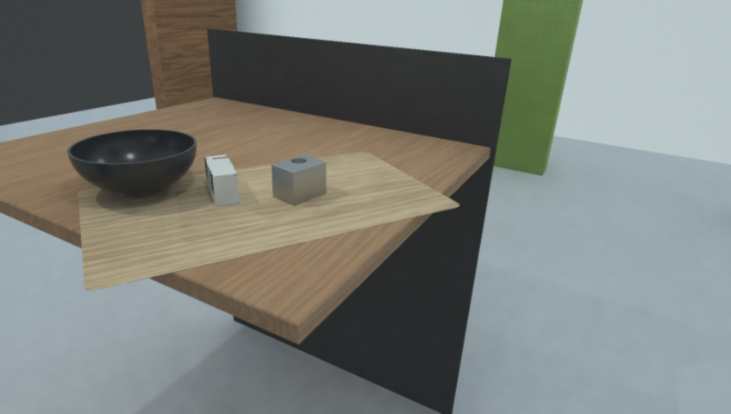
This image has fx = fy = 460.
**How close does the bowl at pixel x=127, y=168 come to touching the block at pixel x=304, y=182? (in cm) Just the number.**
13.4

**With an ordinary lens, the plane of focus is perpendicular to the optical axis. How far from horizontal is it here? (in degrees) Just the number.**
65

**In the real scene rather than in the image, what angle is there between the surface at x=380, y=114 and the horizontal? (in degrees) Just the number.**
90

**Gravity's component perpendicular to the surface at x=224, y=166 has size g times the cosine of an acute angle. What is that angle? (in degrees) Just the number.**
0

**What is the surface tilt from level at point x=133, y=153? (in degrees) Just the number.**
55

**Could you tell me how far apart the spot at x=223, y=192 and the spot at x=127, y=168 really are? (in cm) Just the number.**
14.6

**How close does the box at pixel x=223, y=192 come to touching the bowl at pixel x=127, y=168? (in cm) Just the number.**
1.5

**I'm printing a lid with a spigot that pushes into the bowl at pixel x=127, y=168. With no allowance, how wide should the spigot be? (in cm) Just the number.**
18.9

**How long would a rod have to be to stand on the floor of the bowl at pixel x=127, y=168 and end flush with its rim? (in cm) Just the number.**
7.7

